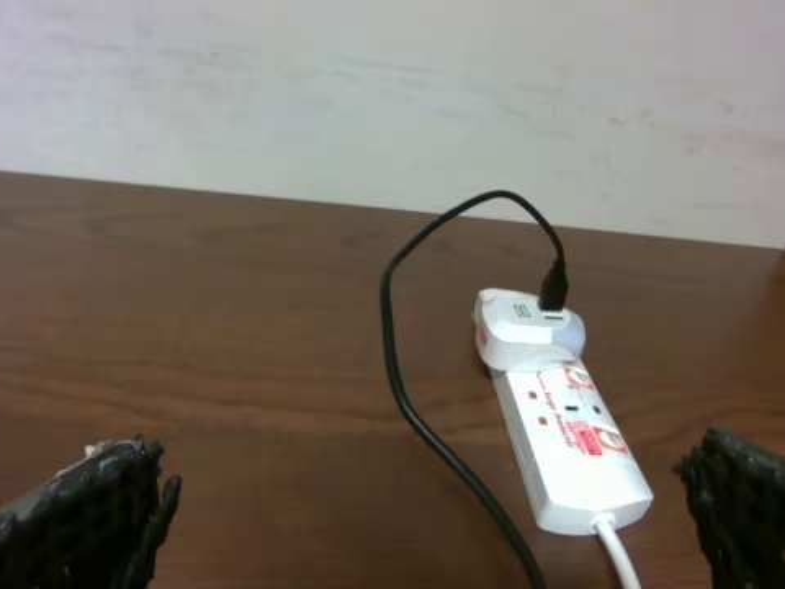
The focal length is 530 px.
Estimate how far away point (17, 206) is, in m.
0.502
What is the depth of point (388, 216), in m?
0.590
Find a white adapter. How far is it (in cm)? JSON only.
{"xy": [587, 488], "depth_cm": 27.1}
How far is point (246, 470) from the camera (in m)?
0.281
